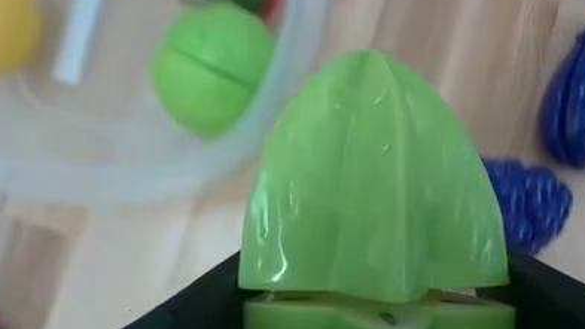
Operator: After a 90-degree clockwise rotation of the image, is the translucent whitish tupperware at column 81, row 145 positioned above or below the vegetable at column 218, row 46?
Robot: above
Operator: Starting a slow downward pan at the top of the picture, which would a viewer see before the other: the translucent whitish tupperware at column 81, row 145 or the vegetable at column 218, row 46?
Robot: the vegetable
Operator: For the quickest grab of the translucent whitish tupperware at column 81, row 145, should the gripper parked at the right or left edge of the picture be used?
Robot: left
